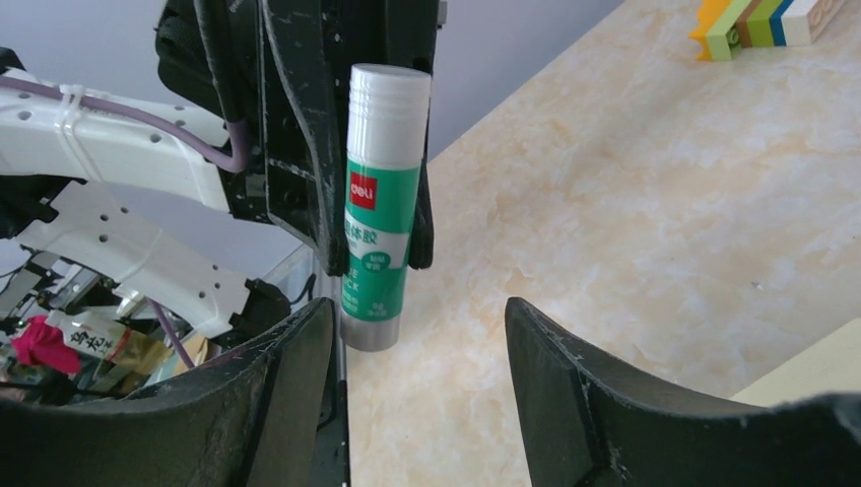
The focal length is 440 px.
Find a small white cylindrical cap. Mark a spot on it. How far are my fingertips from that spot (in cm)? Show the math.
Where the fingertips would meet: at (419, 307), depth ≈ 14.9 cm
Small white cylindrical cap: at (390, 88), depth ≈ 10.3 cm
Forward = object depth - fingertip depth = 10.3 - 14.9 = -4.6 cm
Right of the fingertips ≈ -0.6 cm
Down from the fingertips ≈ -5.7 cm
Total distance = sqrt(forward^2 + right^2 + down^2) = sqrt((-4.6)^2 + (-0.6)^2 + (-5.7)^2) = 7.3 cm
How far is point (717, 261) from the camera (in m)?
0.330
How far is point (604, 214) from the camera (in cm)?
42.4
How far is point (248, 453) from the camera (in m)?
0.077
